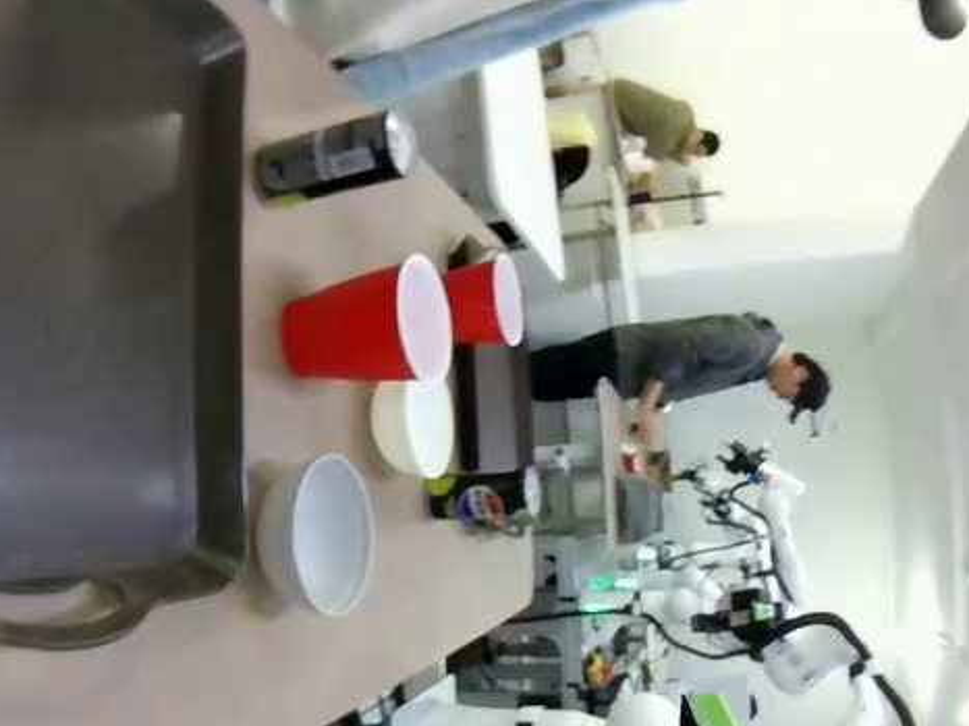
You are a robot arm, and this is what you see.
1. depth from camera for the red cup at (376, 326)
Looks like 20.1 in.
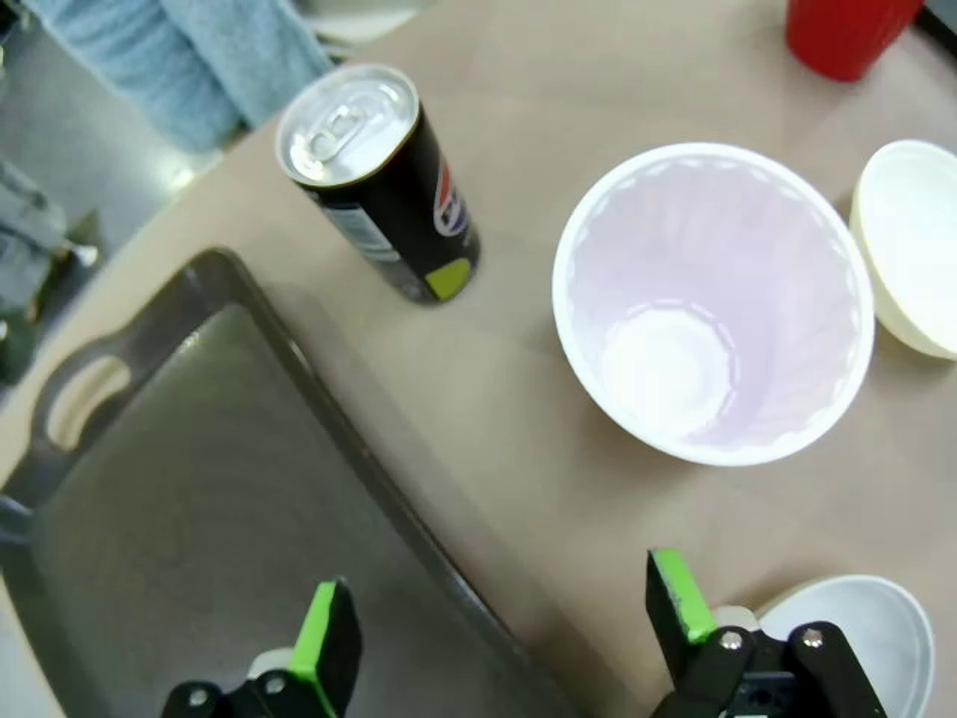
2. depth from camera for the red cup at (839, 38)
Looks like 8.6 in.
